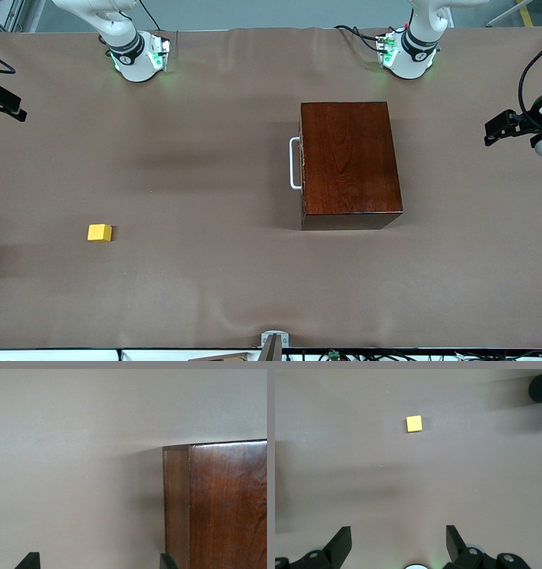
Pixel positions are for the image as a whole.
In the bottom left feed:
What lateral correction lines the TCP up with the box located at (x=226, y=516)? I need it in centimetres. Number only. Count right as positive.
+22.3
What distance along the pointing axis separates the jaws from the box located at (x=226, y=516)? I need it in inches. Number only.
8.4
